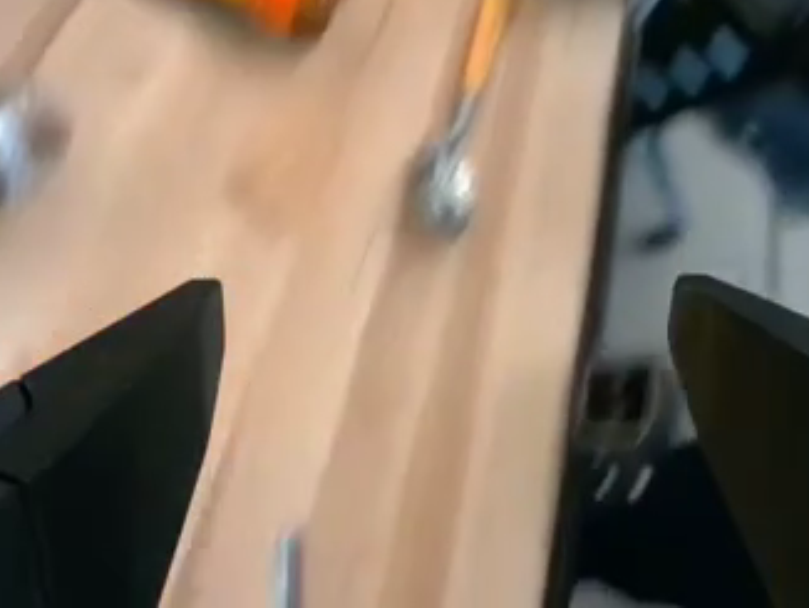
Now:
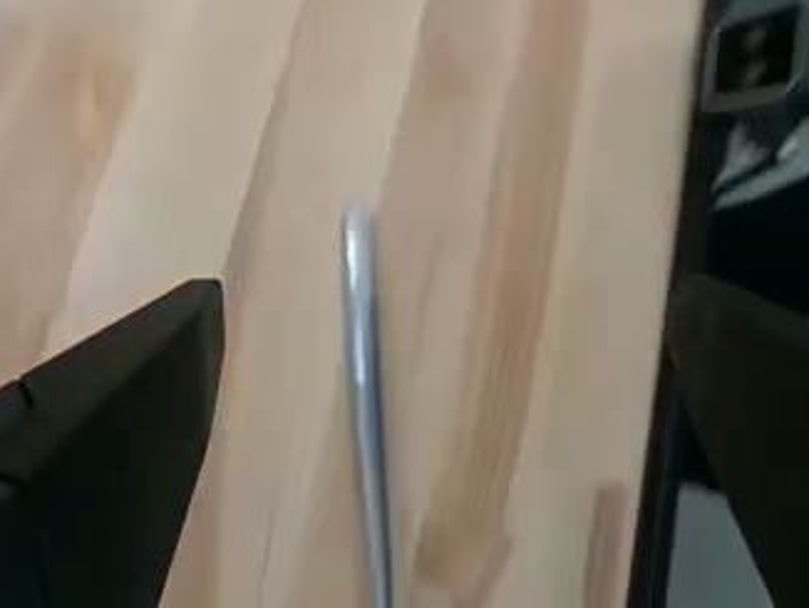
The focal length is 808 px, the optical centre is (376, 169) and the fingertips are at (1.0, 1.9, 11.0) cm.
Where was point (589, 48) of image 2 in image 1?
[487, 374]
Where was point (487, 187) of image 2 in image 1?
[398, 502]
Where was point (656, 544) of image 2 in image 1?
out of view
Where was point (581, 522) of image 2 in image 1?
out of view
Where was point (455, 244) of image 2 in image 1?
[366, 564]
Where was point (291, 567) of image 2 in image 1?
out of view
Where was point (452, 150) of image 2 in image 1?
[372, 471]
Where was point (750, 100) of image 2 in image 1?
[614, 435]
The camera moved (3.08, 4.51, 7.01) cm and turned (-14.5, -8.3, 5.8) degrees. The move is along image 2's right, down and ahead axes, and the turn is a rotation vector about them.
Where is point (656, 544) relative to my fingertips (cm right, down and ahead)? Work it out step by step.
In image 1: out of view, so can't triangulate
Estimated depth ~ 31.2 cm
Right of the camera ~ 10.9 cm
Down from the camera ~ 14.7 cm
From the fingertips = (right, down, depth) - fingertips = (10.9, 14.7, 31.2) - (1.0, 1.9, 11.0) = (9.9, 12.8, 20.2) cm
Would closing now pinch that exact spot? no
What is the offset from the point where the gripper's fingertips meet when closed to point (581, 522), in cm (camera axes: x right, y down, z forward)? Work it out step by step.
In image 1: out of view, so can't triangulate
Estimated depth ~ 29.9 cm
Right of the camera ~ 7.7 cm
Down from the camera ~ 13.2 cm
From the fingertips = (right, down, depth) - fingertips = (7.7, 13.2, 29.9) - (1.0, 1.9, 11.0) = (6.7, 11.3, 18.9) cm
Would closing now pinch that exact spot? no
